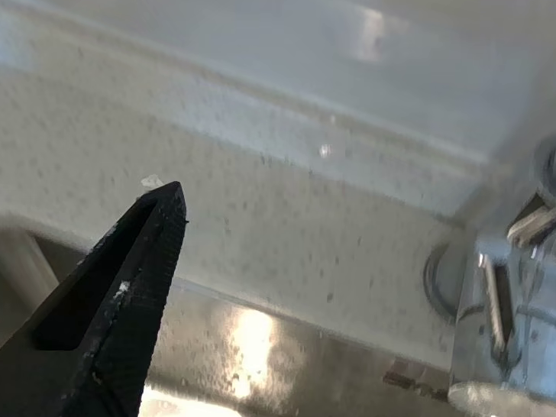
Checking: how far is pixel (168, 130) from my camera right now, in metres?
I'd say 0.341 m.

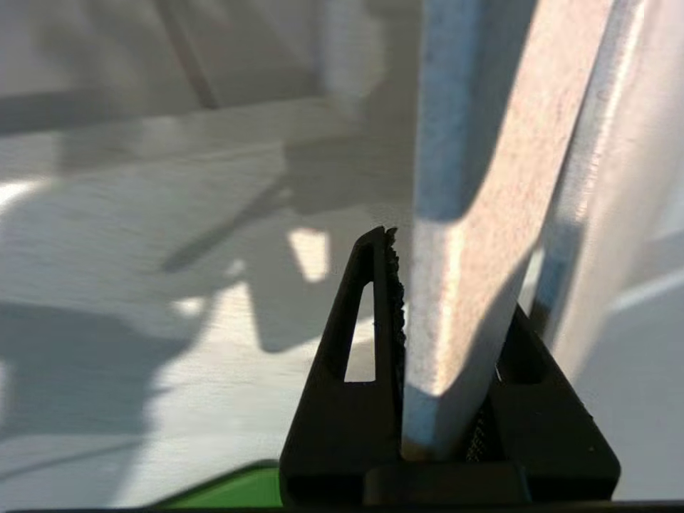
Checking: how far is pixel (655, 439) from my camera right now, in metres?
I'd say 0.300 m.

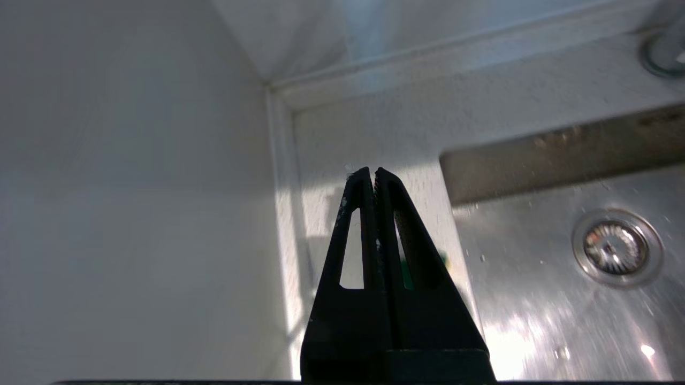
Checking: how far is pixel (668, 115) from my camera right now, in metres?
I'd say 0.376 m.

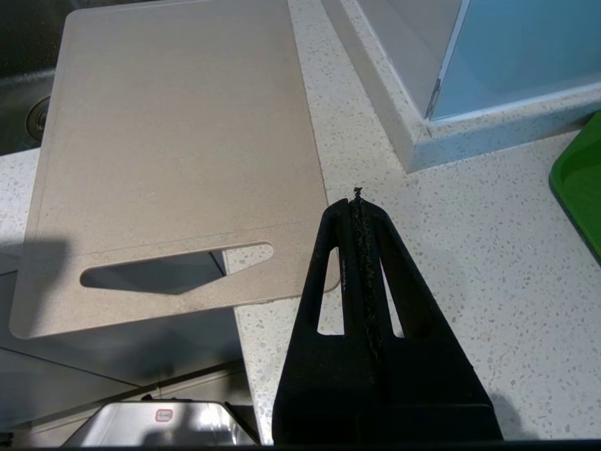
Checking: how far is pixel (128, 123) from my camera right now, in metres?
I'd say 0.404 m.

